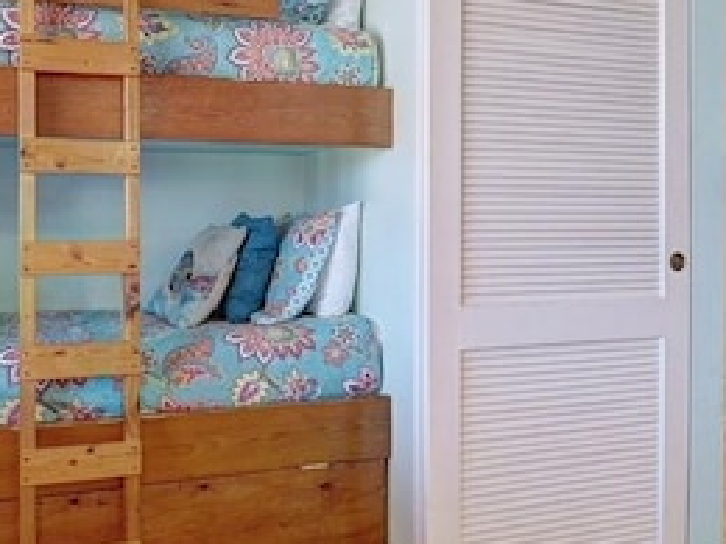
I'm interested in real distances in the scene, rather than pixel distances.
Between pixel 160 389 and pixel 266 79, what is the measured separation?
3.17 feet

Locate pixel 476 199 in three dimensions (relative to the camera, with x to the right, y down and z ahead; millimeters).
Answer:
(307, -229, 2078)

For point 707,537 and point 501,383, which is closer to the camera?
point 501,383

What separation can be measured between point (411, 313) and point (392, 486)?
578 millimetres

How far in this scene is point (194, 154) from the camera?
2762mm

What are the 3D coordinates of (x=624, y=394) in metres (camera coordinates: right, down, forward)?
(0.78, 0.36, 2.37)

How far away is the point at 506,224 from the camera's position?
213 centimetres

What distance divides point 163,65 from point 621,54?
4.69 ft

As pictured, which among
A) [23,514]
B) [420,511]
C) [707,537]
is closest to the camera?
[23,514]

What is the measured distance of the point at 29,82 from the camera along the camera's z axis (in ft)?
5.40

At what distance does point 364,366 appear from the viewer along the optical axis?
2.24m

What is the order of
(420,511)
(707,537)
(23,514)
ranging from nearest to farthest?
1. (23,514)
2. (420,511)
3. (707,537)

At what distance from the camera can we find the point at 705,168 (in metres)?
2.44

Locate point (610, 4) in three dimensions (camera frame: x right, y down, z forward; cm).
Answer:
(75, -85, 221)

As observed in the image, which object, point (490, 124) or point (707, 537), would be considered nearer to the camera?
point (490, 124)

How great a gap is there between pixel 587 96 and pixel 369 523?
4.88ft

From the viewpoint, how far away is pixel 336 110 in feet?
6.70

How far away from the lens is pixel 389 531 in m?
2.31

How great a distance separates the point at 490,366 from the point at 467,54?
918mm

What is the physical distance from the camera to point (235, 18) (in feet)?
6.51

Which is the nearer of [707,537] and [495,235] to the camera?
[495,235]

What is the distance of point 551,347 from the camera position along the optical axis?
2.23m

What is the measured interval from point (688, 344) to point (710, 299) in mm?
172
